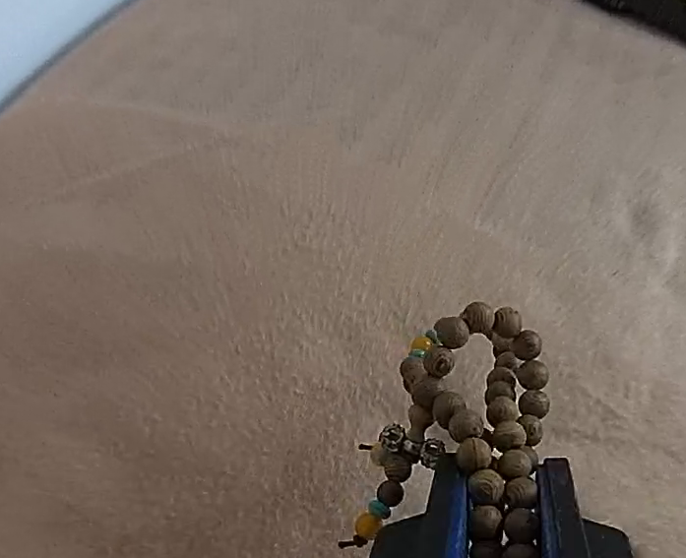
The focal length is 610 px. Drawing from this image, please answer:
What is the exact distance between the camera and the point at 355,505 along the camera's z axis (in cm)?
16.1

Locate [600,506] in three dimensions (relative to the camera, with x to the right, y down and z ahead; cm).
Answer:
(7.5, 6.8, 16.0)

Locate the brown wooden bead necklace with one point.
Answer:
[496, 409]

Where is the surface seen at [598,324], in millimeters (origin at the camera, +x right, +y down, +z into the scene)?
(89, 15, 198)

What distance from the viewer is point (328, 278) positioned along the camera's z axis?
20.6cm

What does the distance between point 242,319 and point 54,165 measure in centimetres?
11.7

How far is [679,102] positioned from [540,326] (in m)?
0.187

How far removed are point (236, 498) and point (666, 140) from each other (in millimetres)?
254

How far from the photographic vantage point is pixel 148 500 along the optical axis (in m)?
0.161

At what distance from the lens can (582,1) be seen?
1.142 ft

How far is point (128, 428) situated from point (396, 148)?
149mm

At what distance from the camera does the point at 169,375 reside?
183mm

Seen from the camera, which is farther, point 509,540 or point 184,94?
point 184,94

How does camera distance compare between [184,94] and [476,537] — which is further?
[184,94]

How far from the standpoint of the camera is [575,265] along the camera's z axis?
21.4cm

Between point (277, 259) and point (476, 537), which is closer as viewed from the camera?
point (476, 537)

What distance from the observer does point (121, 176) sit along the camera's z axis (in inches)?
9.07

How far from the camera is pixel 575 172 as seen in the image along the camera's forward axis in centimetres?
24.4
